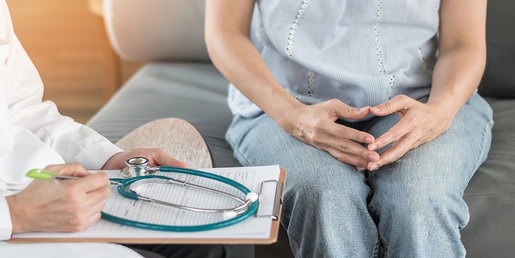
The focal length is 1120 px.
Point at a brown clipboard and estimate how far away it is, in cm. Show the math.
Position in the image: (181, 240)
Edge pixels: (7, 240), (280, 216)
Size in the image = √((280 − 7)² + (240 − 216)²) = 274 px
Physical size ≈ 29.8 cm
Distance = focal length × physical size / size in the image = 1120 × 29.8 / 274 = 121.8 cm
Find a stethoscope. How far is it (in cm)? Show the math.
Position in the image: (148, 175)
Edge pixels: (113, 183), (256, 207)
Size in the image = √((256 − 113)² + (207 − 183)²) = 145 px
Physical size ≈ 16.9 cm
Distance = focal length × physical size / size in the image = 1120 × 16.9 / 145 = 130.5 cm
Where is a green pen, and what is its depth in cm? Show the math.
Position in the image: (54, 176)
Edge pixels: (26, 172), (121, 183)
Size in the image = √((121 − 26)² + (183 − 172)²) = 96 px
Physical size ≈ 10.2 cm
Distance = focal length × physical size / size in the image = 1120 × 10.2 / 96 = 119.0 cm
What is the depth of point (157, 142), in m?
1.594
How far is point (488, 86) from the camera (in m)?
1.878
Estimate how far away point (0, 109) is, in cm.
131.6
